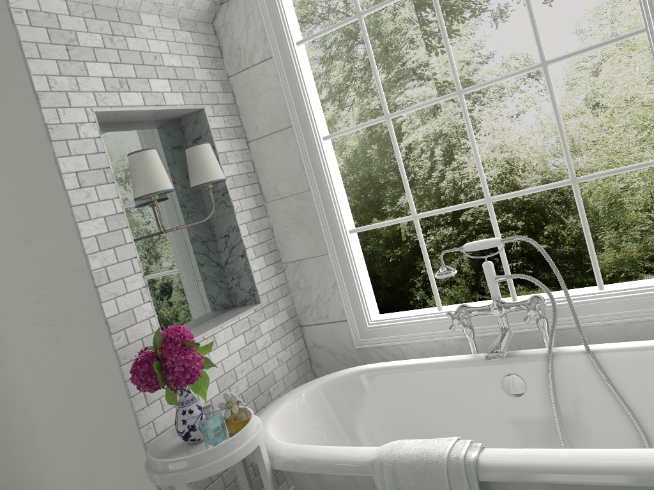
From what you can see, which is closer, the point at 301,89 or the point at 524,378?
the point at 524,378

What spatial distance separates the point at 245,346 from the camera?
290 centimetres

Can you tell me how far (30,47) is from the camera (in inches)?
87.9

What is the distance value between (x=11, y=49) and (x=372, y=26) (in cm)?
651

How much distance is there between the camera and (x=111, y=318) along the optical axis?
2.29 meters

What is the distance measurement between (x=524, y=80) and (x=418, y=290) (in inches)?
131

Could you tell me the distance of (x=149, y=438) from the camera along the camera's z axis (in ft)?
7.60

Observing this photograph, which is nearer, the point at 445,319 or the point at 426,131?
the point at 445,319

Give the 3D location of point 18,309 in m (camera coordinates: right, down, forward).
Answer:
(-1.40, 0.40, 2.57)

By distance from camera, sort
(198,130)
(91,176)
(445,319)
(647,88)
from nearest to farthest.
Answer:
(91,176) < (445,319) < (198,130) < (647,88)

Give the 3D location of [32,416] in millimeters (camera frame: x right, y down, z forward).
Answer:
(-1395, 929, 2684)

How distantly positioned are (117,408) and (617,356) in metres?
2.02

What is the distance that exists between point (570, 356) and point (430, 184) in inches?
234

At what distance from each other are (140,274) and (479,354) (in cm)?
154

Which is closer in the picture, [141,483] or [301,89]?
[141,483]

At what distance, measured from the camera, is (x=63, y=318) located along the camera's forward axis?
2408 millimetres

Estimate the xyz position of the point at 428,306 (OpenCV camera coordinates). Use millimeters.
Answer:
(1521, 1284, 8504)

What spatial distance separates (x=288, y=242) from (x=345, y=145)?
18.4 ft

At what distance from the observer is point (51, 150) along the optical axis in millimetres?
2234

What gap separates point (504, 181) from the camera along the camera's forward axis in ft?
24.9

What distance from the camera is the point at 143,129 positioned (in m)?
2.87

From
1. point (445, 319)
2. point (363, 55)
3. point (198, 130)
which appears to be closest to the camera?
point (445, 319)

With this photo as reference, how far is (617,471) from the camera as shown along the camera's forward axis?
1.49 meters
